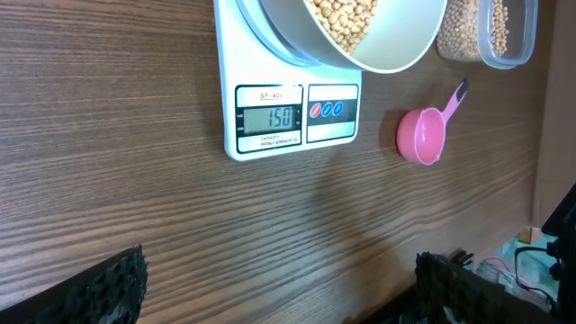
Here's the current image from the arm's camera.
The lateral shift required before the jaws line up with the scoop at pixel (420, 135) is 17.7cm right.
From the end effector fingertips to the scale at pixel (291, 95) it is 18.4cm.
To be in line with the bowl at pixel (405, 25), the fingertips should slide 9.8cm right.
